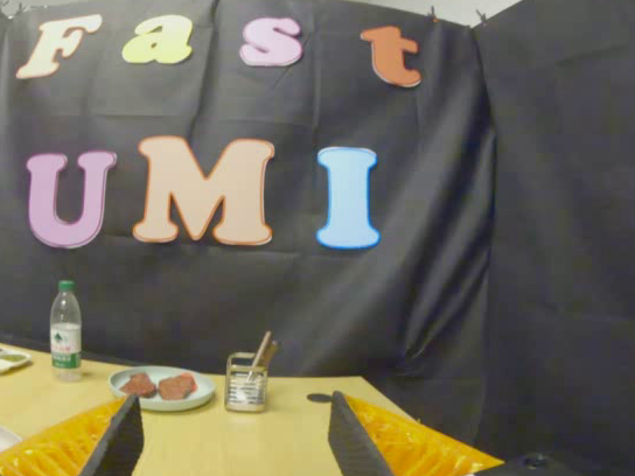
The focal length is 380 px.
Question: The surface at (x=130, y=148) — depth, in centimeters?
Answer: 97.0 cm, roughly.

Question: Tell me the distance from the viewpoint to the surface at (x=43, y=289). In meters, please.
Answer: Somewhere near 0.888 m.

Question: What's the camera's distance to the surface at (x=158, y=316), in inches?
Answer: I'd estimate 37.0 in.

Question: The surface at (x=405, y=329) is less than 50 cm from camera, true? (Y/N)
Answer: N

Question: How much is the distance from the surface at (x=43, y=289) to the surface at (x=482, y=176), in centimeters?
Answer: 137.0 cm

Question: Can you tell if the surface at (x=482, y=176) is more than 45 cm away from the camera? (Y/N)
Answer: Y

